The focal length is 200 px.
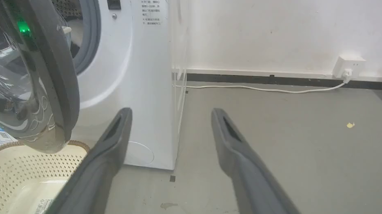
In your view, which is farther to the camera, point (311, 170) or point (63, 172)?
point (311, 170)

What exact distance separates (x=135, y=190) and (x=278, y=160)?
0.46 m

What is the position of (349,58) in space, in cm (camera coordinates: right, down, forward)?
(67.9, -21.2, 91.2)

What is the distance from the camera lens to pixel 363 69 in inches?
37.51

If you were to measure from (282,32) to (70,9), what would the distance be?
78.7 cm

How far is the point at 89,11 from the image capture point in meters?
0.33

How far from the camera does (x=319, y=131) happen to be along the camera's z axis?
78.5 cm

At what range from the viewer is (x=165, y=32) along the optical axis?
1.081 ft

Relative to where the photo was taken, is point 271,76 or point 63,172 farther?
point 271,76

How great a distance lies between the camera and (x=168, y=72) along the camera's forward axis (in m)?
0.38

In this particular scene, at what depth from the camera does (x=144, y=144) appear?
522mm

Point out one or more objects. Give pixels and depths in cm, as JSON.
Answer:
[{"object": "washing machine", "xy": [143, 58], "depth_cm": 36.2}]

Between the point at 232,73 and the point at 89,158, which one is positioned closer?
the point at 89,158

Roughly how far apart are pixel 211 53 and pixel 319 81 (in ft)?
1.67

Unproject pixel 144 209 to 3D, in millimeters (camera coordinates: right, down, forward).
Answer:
(-129, 279, 532)

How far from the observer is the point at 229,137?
0.09 metres

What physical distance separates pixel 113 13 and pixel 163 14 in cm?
9.5

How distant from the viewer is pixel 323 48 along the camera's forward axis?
897 millimetres
